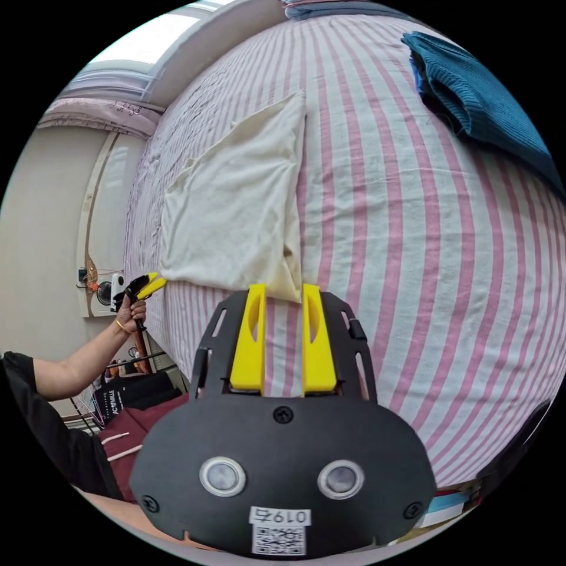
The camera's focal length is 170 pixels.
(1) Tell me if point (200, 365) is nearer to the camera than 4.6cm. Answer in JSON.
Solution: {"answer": false}
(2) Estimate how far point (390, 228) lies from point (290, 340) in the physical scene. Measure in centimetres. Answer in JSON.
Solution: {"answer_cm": 16.4}
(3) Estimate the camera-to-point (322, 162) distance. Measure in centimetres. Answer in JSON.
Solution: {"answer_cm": 15.1}
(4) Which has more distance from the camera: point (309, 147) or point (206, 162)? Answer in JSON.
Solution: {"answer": "point (206, 162)"}
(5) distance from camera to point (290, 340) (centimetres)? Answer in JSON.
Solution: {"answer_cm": 19.8}
